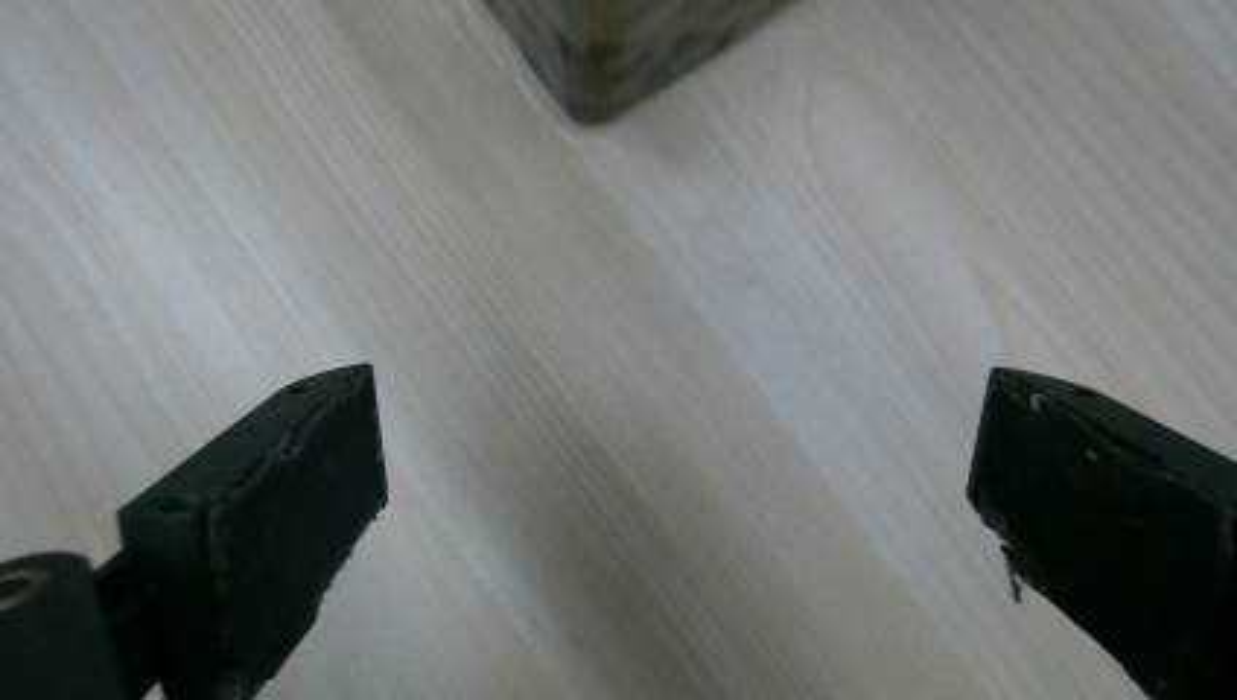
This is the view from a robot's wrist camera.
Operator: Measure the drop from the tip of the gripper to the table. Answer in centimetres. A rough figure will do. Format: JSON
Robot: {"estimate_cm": 4}
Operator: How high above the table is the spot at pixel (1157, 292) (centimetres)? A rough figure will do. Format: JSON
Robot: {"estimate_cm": 0}
